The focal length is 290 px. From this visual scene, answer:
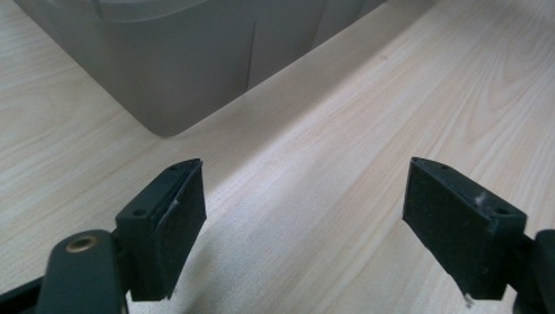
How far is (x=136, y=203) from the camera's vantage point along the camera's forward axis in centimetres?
6.8

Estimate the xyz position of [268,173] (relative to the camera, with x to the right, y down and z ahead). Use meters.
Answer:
(-0.004, 0.008, 0.145)

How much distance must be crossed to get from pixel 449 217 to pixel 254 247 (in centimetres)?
7.8

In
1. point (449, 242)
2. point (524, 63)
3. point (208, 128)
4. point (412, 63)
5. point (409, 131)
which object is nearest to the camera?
point (449, 242)

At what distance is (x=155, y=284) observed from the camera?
0.217ft

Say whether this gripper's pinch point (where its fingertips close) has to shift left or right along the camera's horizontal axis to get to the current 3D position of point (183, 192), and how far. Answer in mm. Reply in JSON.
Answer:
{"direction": "left", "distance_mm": 35}

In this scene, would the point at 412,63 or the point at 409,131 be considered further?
the point at 412,63

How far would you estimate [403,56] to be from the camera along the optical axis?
0.21m

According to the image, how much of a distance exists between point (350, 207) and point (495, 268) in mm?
77

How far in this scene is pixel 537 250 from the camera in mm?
61

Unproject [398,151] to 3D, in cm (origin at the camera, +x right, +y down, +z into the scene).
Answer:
(7.1, -0.4, 16.6)

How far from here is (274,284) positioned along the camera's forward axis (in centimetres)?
11.9

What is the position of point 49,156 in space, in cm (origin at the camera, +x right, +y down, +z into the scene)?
(-10.6, 0.0, 13.1)

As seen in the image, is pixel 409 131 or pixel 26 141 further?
pixel 409 131

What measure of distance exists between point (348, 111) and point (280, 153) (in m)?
0.06

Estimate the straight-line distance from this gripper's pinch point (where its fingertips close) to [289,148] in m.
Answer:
0.04

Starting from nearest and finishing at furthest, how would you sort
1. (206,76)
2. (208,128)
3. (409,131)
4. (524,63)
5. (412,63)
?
(206,76)
(208,128)
(409,131)
(412,63)
(524,63)

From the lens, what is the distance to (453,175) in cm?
8.2

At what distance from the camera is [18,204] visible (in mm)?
118

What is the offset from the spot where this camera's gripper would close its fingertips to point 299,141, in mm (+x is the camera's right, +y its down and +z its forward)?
(2, -16, 44)

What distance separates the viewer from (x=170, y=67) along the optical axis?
0.11 metres

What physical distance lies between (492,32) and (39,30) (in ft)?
1.15

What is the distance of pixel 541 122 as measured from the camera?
0.20 m

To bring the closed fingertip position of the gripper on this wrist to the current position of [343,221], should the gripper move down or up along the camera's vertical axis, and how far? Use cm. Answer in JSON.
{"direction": "down", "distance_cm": 2.4}

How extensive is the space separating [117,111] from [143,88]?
4.9cm

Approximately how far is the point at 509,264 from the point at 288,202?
0.288 feet
